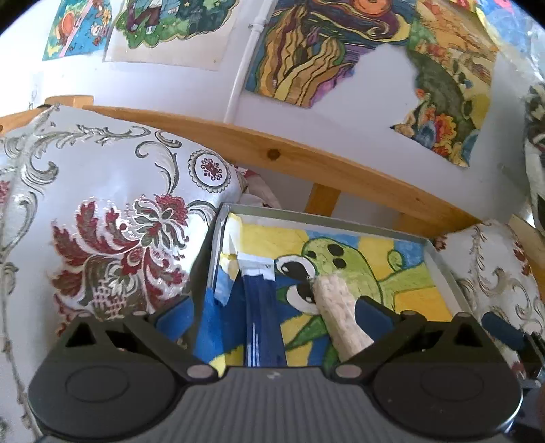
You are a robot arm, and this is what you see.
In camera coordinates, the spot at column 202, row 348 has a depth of 17.5 cm.
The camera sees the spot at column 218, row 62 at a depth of 36.3 cm.
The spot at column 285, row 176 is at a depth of 40.9 cm.
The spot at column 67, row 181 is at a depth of 18.1 cm.
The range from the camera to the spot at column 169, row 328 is 10.0 cm.
